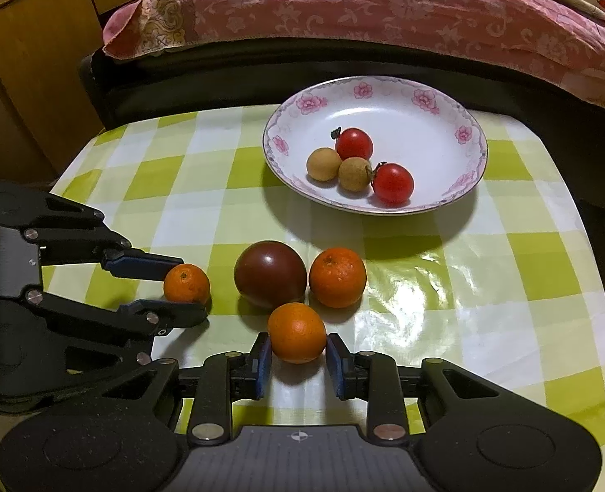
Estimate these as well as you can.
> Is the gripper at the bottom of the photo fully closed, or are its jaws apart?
Jaws apart, around a fruit
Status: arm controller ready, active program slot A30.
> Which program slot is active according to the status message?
Slot A30
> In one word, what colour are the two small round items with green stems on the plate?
Red
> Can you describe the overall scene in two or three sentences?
A table with a checked covering holds several round fruits and a plate with a floral border containing small round produce. Black robotic grippers reach in from the left and the bottom, each with a small fruit at its jaws. A patterned fabric lies along the far edge of the view.
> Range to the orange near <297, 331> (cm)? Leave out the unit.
13.4
